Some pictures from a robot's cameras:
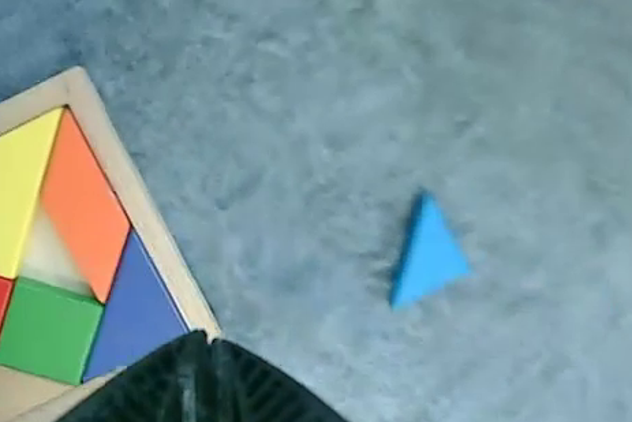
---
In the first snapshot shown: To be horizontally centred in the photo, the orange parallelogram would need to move right.
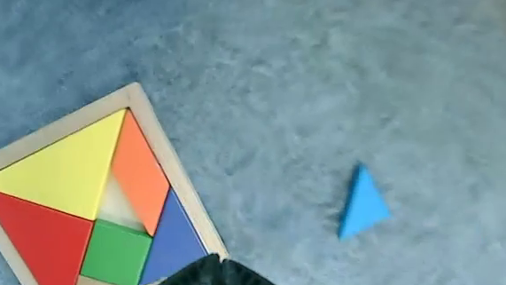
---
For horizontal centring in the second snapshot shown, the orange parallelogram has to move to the right.
